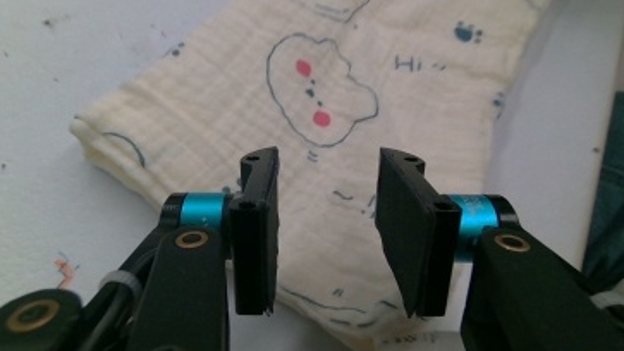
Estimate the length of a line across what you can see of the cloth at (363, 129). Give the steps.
True size ≈ 14.8 cm
Edge pixels: (151, 67), (486, 165)
Size in pixels = √((486 - 151)² + (165 - 67)²) = 349 px
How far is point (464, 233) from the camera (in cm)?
7.7
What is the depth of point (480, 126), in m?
0.175
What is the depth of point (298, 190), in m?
0.148
